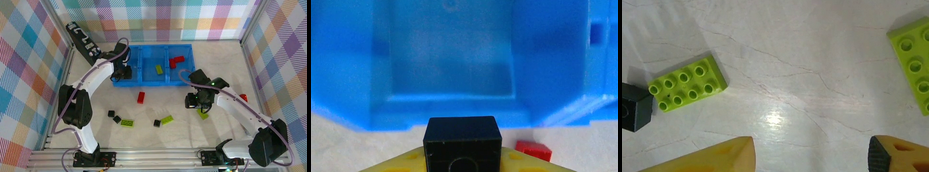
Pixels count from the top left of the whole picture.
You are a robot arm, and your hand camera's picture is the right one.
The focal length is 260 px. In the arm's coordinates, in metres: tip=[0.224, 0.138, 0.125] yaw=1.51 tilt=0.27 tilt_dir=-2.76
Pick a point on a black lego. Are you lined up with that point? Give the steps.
Black lego: pixel (626, 106)
Spot straight below the gripper: (828, 66)
Offset right in the image ≈ -0.168 m
Offset up in the image ≈ -0.032 m
Image right, in the arm's axes = (cos(yaw), sin(yaw)) = (cos(1.51), sin(1.51)) = (0.061, 0.998)
Image up, in the arm's axes = (-sin(yaw), cos(yaw)) = (-0.998, 0.061)
Move = offset right · image right + offset up · image up = -0.168 · (0.061, 0.998) + (-0.032) · (-0.998, 0.061) = (0.022, -0.170) m
Target = tip + move = (0.224, 0.138) + (0.022, -0.170) = (0.246, -0.032) m
Length of the move = √(0.022² + (-0.170)²) = 0.171 m
Lined up (within 0.02 m)? 0.171 ≥ 0.02, so no
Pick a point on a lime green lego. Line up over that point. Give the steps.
Lime green lego: pixel (928, 65)
Spot straight below the gripper: (828, 66)
Offset right in the image ≈ 0.069 m
Offset up in the image ≈ 0.007 m
Image right, in the arm's axes = (cos(yaw), sin(yaw)) = (cos(1.51), sin(1.51)) = (0.061, 0.998)
Image up, in the arm's axes = (-sin(yaw), cos(yaw)) = (-0.998, 0.061)
Move = offset right · image right + offset up · image up = 0.069 · (0.061, 0.998) + 0.007 · (-0.998, 0.061) = (-0.003, 0.069) m
Target = tip + move = (0.224, 0.138) + (-0.003, 0.069) = (0.221, 0.207) m
Length of the move = √((-0.003)² + 0.069²) = 0.069 m
Lined up already (within 0.02 m)? 0.069 ≥ 0.02, so no
